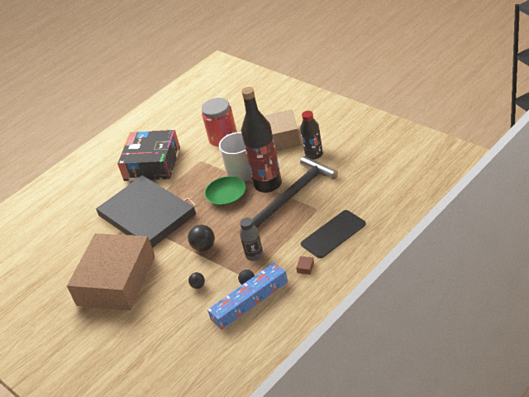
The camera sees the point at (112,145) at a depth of 246 cm.
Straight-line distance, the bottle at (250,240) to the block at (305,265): 14 cm.
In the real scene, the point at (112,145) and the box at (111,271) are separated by 61 cm, point to point.
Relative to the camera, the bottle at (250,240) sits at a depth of 196 cm.
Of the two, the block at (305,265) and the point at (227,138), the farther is the point at (227,138).
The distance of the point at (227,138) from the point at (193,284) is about 47 cm.
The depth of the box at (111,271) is 196 cm.
